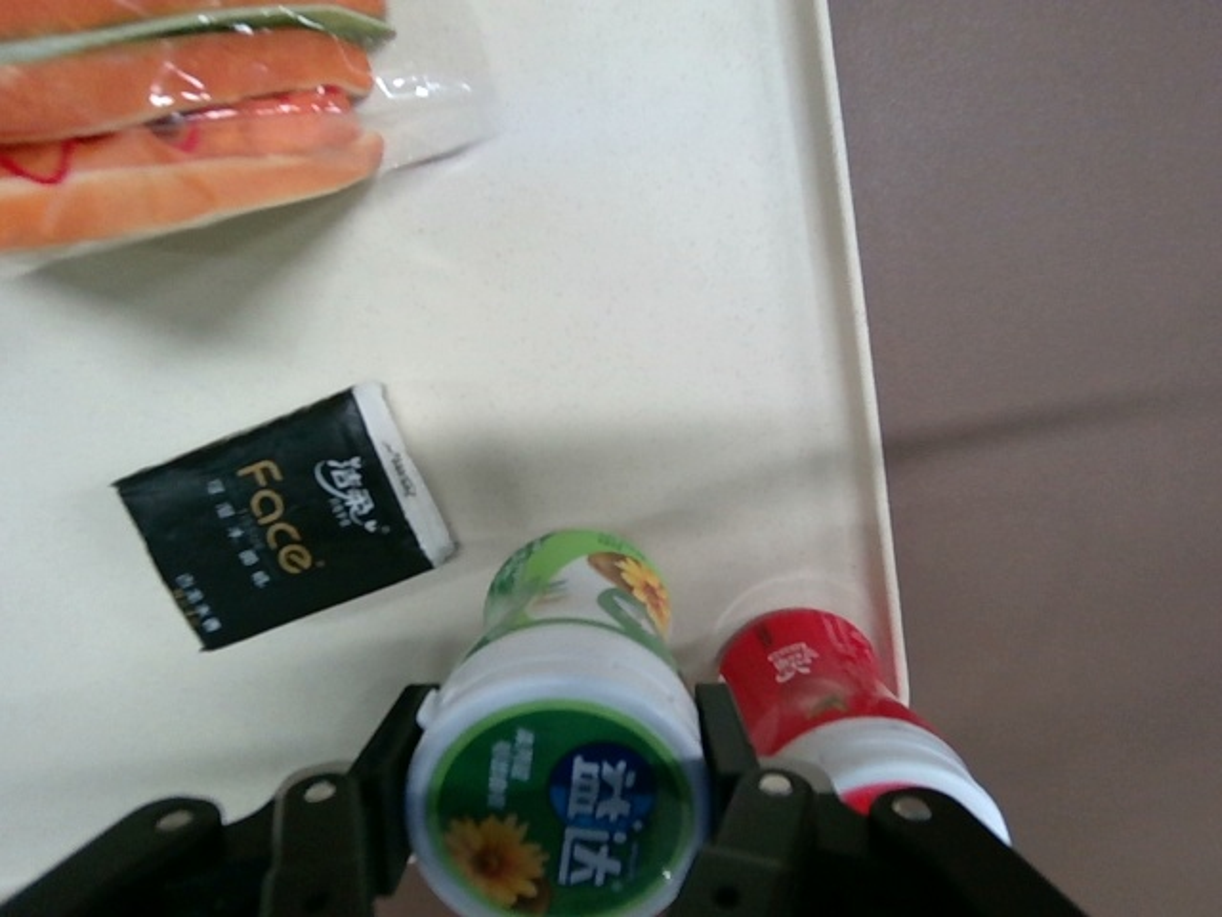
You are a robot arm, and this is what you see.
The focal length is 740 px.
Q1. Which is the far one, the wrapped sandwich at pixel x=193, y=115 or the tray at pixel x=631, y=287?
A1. the tray

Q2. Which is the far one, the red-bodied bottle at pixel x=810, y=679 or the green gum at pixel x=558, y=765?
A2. the red-bodied bottle

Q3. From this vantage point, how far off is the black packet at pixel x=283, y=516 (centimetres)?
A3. 19.5 centimetres

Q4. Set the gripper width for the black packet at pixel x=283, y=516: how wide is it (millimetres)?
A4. 52 millimetres

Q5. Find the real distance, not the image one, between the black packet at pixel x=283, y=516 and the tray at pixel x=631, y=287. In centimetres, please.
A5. 11.4 centimetres

